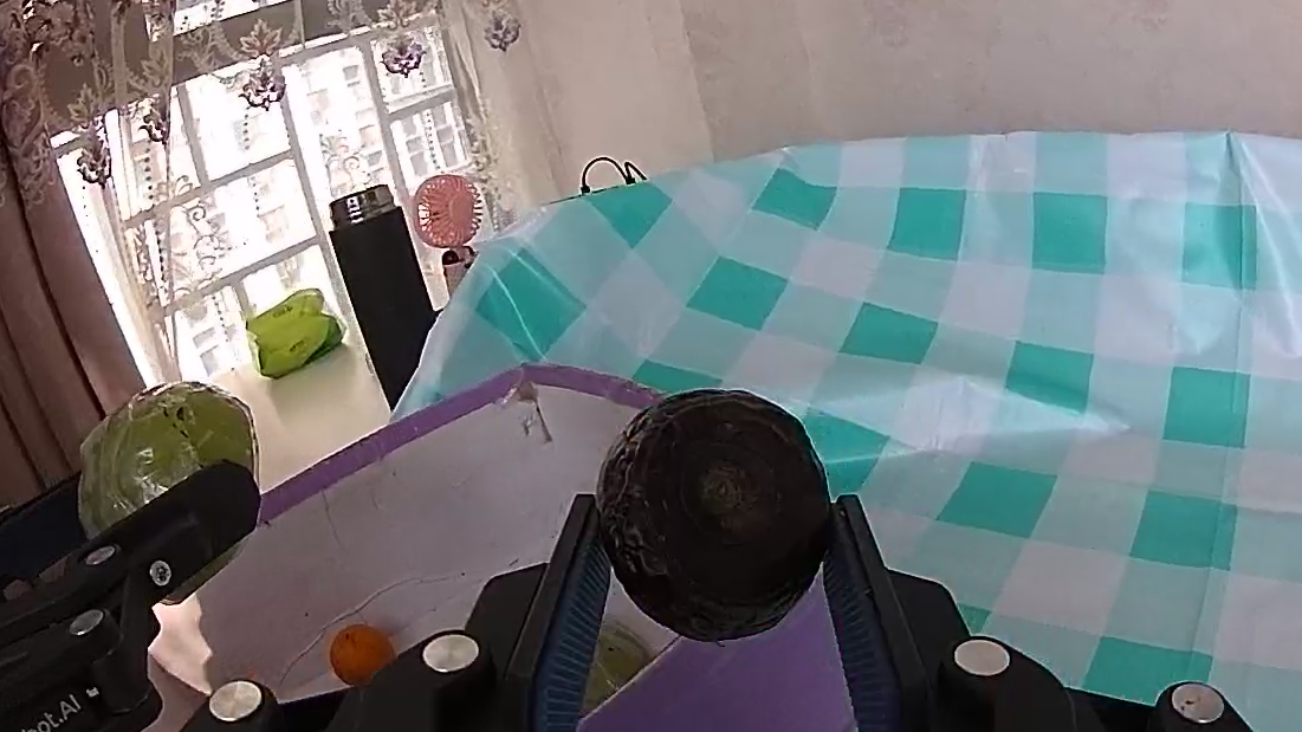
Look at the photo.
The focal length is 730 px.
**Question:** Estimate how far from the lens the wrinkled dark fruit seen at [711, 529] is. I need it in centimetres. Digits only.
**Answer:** 10.8

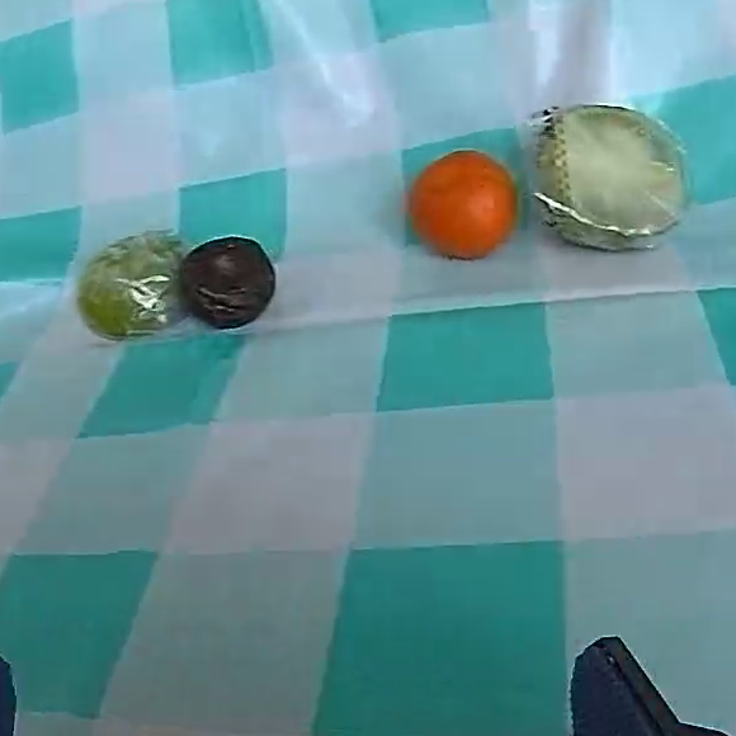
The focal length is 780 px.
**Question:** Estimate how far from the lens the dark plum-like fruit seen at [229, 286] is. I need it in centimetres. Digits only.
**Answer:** 30.3

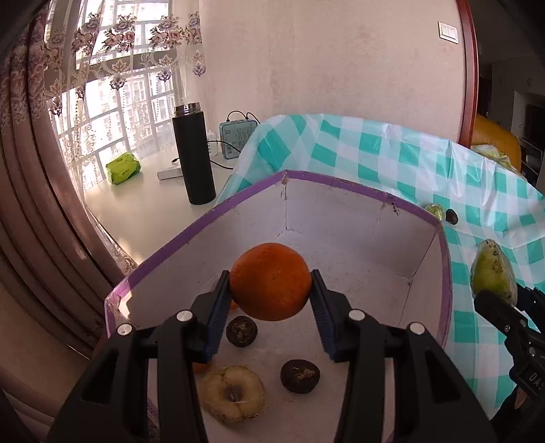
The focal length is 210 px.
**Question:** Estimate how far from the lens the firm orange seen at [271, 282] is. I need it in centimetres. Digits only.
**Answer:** 9.8

